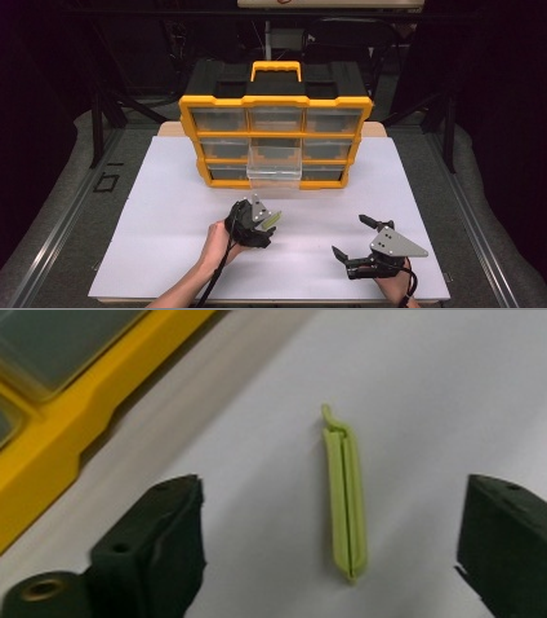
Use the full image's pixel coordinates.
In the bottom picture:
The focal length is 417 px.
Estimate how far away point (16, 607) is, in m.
0.07
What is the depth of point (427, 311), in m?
0.18
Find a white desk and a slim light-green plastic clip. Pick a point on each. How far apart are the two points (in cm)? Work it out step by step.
White desk: pixel (519, 379), depth ≈ 15.9 cm
Slim light-green plastic clip: pixel (345, 498), depth ≈ 14.5 cm
Offset in the image plane ≈ 8.2 cm
Depth offset = 15.9 − 14.5 = 1.4 cm
Distance = √(offset in the image plane² + depth offset²) = √(8.2² + 1.4²) = 8.3 cm
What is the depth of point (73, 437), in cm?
16.8
